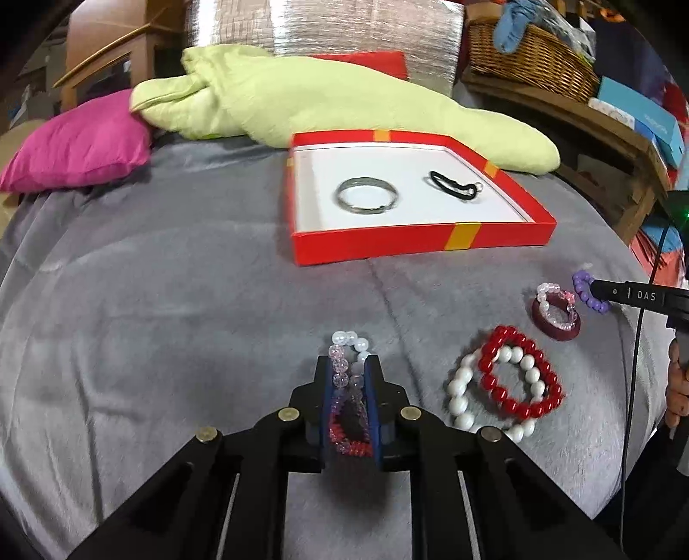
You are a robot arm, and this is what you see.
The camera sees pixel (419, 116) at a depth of 0.353 m.
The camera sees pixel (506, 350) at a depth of 0.135 m.
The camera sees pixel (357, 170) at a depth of 0.297 m.
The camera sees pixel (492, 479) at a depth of 0.047 m.
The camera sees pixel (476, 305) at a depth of 0.166 m.
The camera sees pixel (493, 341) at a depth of 0.131 m.
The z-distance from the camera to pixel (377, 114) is 0.343 m.
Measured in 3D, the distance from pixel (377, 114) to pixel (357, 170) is 0.145 m.
